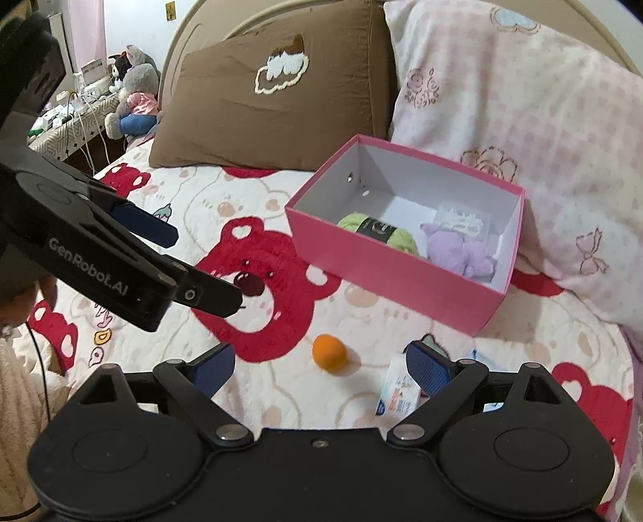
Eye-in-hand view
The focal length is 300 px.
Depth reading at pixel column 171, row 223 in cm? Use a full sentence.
The picture puts pixel column 171, row 223 at a depth of 55.7 cm.
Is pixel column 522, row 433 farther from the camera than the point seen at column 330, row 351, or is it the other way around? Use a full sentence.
Of pixel column 522, row 433 and the point seen at column 330, row 351, the more distant from the viewpoint is the point seen at column 330, row 351.
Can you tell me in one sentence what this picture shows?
Black gripper jaws reach over a bed with a bear-patterned cover, where an open pink box holding yarn and a purple item sits near a small orange ball-like object and some packets, with pillows behind.
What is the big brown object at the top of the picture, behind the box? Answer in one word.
Pillow
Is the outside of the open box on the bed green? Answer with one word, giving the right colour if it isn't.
Pink
